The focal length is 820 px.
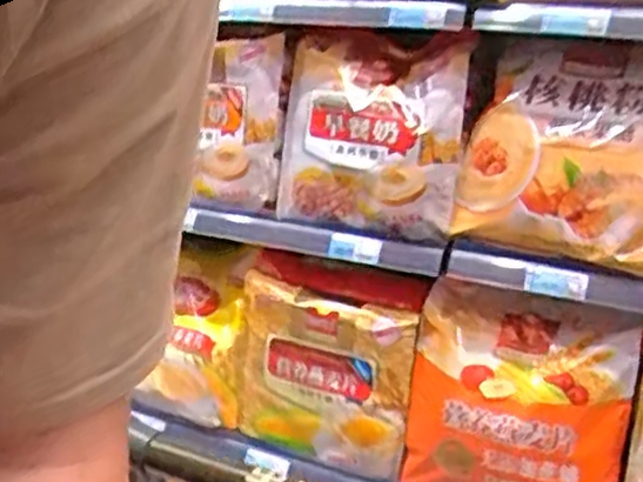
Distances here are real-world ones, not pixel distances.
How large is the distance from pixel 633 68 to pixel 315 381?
26.61 inches

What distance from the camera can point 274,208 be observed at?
1335 mm

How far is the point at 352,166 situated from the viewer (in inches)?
49.35

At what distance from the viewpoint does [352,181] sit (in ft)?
4.119

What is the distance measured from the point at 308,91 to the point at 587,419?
0.639m

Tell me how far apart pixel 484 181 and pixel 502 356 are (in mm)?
260

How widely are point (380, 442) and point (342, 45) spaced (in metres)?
0.625

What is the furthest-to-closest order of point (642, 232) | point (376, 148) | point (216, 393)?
point (216, 393), point (376, 148), point (642, 232)

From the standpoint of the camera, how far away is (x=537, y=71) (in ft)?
3.822

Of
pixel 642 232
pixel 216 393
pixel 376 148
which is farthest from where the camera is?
pixel 216 393

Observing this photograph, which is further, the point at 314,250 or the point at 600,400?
the point at 314,250

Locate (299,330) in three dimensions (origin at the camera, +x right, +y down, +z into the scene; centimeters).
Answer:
(-3.6, 14.4, 130.7)

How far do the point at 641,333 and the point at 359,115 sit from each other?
0.504 metres

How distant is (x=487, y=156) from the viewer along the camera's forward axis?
1.145 meters

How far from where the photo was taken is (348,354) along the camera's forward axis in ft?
4.201

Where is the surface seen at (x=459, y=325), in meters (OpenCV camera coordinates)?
(0.204, 0.125, 1.215)

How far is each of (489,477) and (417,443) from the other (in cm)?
12.2

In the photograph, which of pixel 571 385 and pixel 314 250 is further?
pixel 314 250

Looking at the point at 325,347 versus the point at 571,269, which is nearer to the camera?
the point at 571,269

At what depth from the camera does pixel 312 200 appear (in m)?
1.302

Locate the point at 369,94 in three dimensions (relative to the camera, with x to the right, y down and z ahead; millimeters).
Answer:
(72, -220, 1228)

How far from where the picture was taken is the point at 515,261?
1143mm

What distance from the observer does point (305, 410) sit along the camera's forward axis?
1.332m
